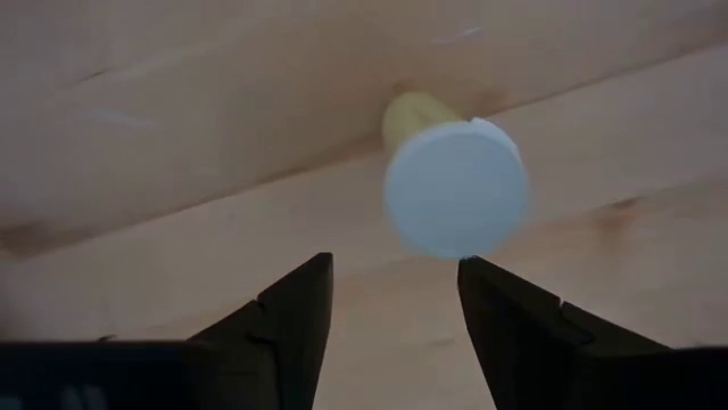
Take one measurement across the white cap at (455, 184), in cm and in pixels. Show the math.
Actual span: about 3.0 cm
Opposite edges: (445, 124), (467, 256)
Apparent span = sqrt((467 - 445)^2 + (256 - 124)^2) = 134 px
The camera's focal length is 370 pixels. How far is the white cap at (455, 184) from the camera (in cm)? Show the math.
Depth = focal length * actual span / apparent span = 370 * 3.0 / 134 = 8.3 cm
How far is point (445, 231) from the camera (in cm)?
8.2
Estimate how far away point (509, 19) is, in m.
0.119
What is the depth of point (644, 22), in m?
0.120
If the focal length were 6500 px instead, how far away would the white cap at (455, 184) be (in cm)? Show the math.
Depth = focal length * actual span / apparent span = 6500 * 3.0 / 134 = 145.5 cm
